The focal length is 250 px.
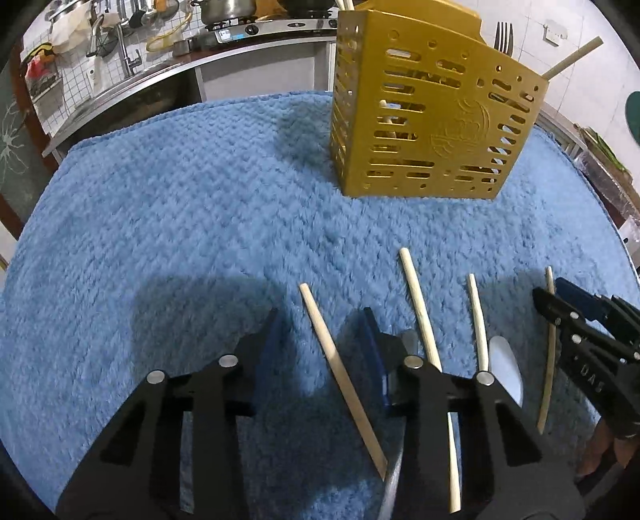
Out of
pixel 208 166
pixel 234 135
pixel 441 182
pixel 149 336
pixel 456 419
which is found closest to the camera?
pixel 456 419

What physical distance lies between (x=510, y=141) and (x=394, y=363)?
7.44 inches

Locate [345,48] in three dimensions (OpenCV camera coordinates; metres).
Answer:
(0.016, -0.131, 0.115)

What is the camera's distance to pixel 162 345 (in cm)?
11.2

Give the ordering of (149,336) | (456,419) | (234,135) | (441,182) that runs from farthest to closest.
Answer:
(234,135) > (441,182) > (149,336) > (456,419)

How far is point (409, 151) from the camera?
0.145m

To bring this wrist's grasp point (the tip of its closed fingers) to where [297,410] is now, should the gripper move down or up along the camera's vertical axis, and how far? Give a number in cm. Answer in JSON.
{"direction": "down", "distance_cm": 3.9}

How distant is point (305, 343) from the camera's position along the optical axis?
4.67 inches

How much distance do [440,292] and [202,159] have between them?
0.224 metres

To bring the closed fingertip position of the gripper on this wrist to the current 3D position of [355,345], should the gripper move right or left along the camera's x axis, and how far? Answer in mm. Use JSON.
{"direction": "right", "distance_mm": 18}

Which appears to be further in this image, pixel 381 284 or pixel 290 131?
pixel 290 131

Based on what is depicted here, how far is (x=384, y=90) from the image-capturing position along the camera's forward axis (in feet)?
0.361

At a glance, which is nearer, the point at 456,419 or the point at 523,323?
the point at 456,419

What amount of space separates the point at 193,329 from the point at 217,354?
0.020m

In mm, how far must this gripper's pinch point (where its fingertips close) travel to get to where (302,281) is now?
23

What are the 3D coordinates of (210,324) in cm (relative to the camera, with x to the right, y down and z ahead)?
(-6.0, 3.8, 12.2)

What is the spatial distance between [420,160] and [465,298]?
9.6 centimetres

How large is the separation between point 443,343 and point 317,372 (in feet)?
0.229

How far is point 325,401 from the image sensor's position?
0.103m

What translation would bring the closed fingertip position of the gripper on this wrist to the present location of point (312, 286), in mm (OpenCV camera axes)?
(-4, -18, 6)

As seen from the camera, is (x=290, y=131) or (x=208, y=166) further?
(x=290, y=131)

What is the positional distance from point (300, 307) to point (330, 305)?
0.016m

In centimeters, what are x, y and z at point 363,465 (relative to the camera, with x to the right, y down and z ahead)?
(2.1, 10.0, 8.4)

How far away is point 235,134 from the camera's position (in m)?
0.224

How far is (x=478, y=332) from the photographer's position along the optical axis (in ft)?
0.389

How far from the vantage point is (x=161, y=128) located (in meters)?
0.247

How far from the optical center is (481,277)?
14.2cm
